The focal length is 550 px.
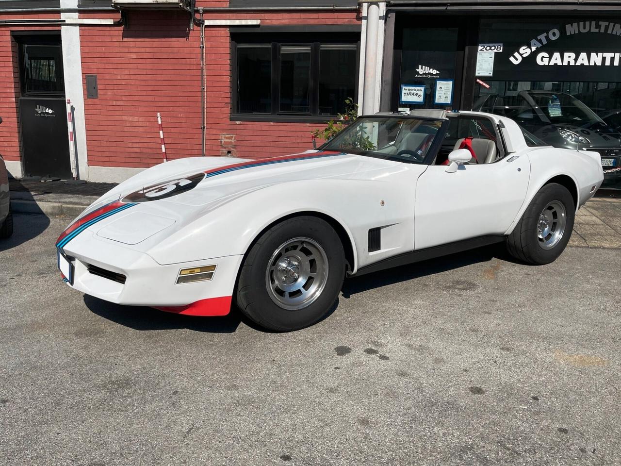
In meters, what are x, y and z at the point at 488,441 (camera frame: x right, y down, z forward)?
(0.81, 0.95, 2.51)

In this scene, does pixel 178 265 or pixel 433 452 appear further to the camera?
pixel 178 265

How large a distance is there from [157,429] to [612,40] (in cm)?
942

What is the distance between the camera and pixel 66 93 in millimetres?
10164

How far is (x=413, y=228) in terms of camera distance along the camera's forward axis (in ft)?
13.5

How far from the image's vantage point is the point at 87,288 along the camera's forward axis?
3.33 meters

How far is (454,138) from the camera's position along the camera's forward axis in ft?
16.9

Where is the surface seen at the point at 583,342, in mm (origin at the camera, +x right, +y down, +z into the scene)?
(1789, 717, 3594)

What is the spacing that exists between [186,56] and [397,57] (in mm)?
3696

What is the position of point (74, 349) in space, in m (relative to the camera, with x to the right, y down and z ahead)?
(-1.47, 0.72, 3.41)

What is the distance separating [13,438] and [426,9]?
8444 mm

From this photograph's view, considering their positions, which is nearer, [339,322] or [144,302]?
[144,302]

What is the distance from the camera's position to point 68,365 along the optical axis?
3199mm

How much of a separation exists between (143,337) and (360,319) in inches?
58.5

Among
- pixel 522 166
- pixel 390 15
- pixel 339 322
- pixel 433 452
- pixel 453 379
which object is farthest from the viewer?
pixel 390 15

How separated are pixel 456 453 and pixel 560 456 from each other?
0.45 m

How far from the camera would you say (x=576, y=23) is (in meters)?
8.93

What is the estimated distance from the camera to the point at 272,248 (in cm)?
338

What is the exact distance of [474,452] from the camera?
2.43 meters

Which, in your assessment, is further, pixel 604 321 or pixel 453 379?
pixel 604 321

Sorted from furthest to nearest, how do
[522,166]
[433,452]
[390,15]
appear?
[390,15] → [522,166] → [433,452]

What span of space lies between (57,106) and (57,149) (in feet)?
2.64

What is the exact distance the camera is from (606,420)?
8.80 feet
